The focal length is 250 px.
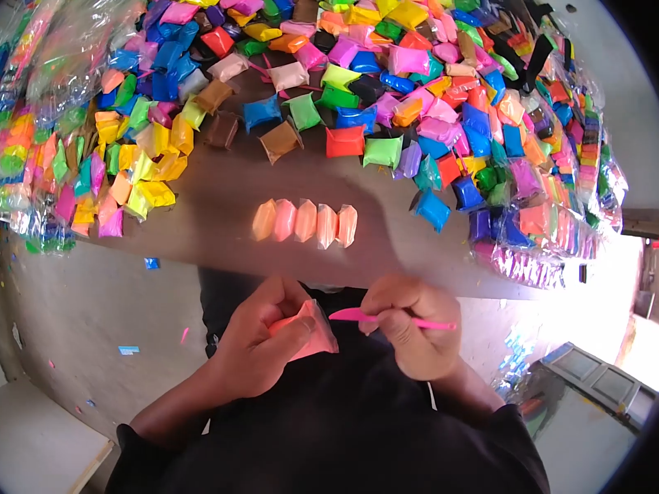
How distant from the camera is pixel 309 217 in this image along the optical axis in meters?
0.32

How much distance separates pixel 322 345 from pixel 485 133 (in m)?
0.40

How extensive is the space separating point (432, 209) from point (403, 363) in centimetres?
24.5

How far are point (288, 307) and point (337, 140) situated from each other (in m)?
0.23

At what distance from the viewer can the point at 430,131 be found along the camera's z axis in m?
0.34

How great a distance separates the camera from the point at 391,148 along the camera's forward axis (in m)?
0.33

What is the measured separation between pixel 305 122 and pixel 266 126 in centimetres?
5.9

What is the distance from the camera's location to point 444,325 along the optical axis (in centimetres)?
18.4

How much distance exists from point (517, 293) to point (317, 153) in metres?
0.50

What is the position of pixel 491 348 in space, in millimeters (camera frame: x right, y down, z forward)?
(991, 595, 1202)

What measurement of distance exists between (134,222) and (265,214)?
0.24 meters

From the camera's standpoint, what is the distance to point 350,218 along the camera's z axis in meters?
0.32

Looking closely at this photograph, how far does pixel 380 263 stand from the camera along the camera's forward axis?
0.38 meters

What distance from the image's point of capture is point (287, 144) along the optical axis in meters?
0.33

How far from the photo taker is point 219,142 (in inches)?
12.53

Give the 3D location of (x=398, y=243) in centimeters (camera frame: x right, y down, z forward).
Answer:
(10.7, -0.6, 38.2)

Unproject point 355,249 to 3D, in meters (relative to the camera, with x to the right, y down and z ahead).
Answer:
(0.039, 0.004, 0.380)

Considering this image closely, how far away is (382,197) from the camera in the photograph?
372 mm
